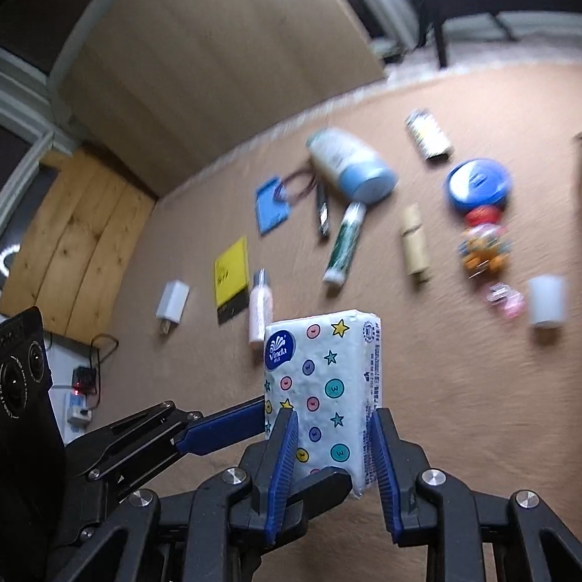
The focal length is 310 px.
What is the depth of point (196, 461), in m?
0.263
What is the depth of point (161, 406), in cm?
15.4
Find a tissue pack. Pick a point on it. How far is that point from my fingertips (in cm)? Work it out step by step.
Where the fingertips would meet: pixel (335, 422), depth ≈ 12.9 cm
Tissue pack: pixel (324, 361), depth ≈ 11.9 cm
Ahead = object depth - fingertip depth = 11.9 - 12.9 = -1.0 cm
Right of the fingertips ≈ -0.4 cm
Down from the fingertips ≈ -2.7 cm
Distance = √(ahead² + right² + down²) = √((-1.0)² + (-0.4)² + (-2.7)²) = 2.9 cm
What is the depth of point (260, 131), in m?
0.429
